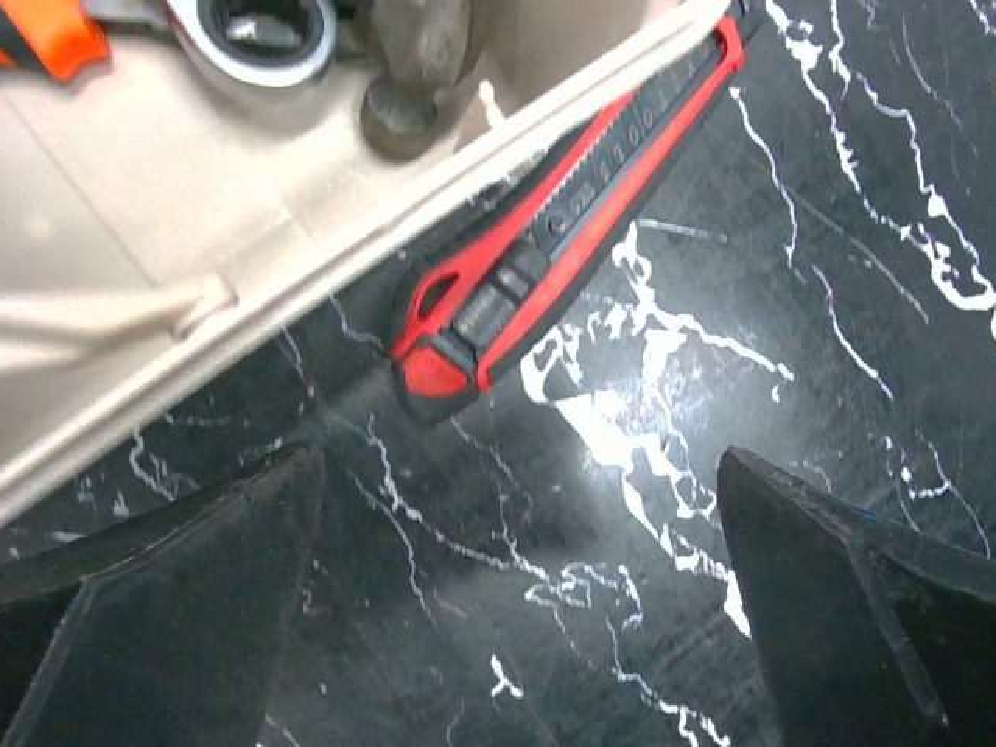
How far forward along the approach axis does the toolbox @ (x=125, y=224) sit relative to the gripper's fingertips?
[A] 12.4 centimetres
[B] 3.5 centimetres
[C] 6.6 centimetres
[C] 6.6 centimetres
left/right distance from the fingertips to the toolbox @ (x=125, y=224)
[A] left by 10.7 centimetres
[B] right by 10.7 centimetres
[A] left by 10.7 centimetres
